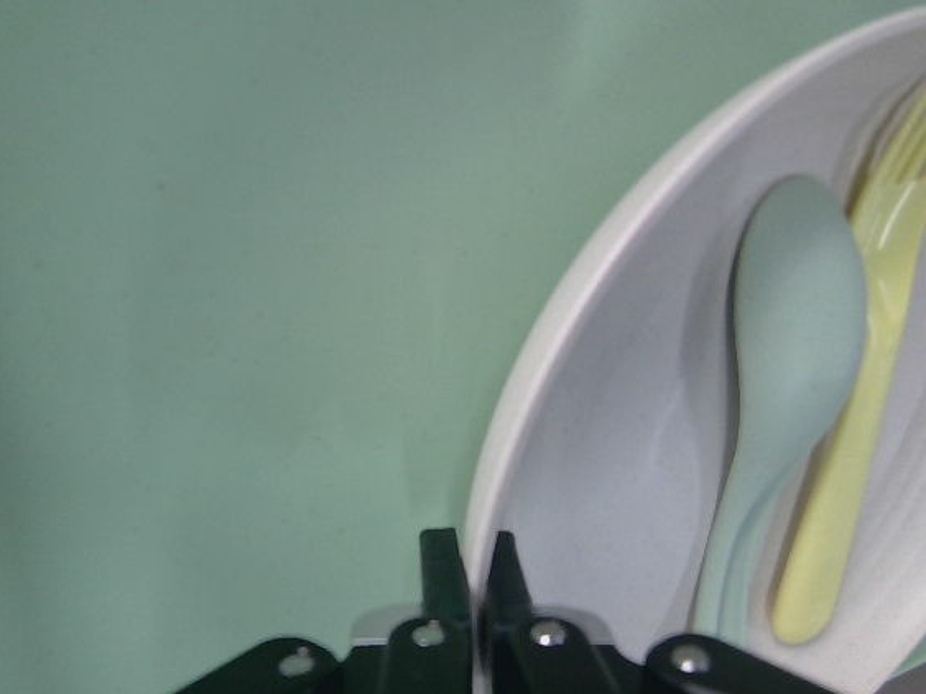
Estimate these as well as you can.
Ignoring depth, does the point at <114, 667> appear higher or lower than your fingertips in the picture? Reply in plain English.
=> The point at <114, 667> is lower in the picture.
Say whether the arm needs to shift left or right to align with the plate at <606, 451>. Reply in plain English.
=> Right, I think.
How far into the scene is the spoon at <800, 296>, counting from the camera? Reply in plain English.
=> The camera is 171 mm from the spoon at <800, 296>.
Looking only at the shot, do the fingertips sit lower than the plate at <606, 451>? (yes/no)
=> Yes.
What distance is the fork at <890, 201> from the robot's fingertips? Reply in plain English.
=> The fingertips are 130 mm from the fork at <890, 201>.
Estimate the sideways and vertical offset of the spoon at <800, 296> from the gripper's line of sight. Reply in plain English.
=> It needs 74 mm to the right and 56 mm up.
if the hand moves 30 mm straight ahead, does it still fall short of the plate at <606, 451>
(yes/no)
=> No.
